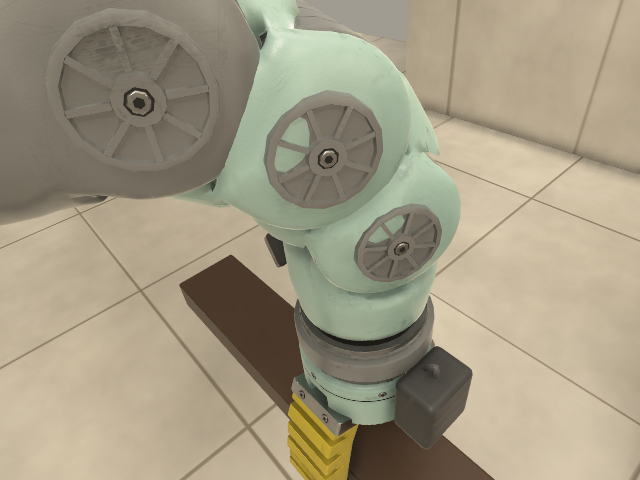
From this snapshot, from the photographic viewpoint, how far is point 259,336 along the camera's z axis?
35.7 cm

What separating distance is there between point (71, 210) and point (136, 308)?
35.7 cm

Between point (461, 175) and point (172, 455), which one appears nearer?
point (172, 455)

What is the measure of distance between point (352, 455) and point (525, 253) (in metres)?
0.51

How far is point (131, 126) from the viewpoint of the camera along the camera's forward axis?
0.318 ft

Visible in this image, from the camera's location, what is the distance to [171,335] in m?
0.60

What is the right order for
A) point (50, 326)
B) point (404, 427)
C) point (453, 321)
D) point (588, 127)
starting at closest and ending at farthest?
point (404, 427) → point (453, 321) → point (50, 326) → point (588, 127)

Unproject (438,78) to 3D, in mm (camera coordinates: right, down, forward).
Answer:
(277, -377, 1017)

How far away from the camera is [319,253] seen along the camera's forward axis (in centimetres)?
14.5

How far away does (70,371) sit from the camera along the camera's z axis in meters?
0.56

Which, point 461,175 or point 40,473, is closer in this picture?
point 40,473

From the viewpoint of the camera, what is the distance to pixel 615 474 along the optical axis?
0.41m

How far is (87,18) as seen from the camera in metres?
0.08

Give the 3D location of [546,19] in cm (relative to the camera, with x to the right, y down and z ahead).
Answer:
(40.8, -39.8, 78.5)

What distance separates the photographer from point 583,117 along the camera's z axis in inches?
32.11

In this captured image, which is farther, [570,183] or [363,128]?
[570,183]

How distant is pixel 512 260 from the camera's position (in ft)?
2.13

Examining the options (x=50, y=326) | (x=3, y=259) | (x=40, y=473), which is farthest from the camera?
(x=3, y=259)

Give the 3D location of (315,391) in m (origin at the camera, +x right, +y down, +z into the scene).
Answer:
(-0.002, 0.081, 0.234)

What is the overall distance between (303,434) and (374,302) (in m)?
0.12

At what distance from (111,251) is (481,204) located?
64.9cm

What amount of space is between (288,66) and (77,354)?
611mm

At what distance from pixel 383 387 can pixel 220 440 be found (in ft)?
1.11
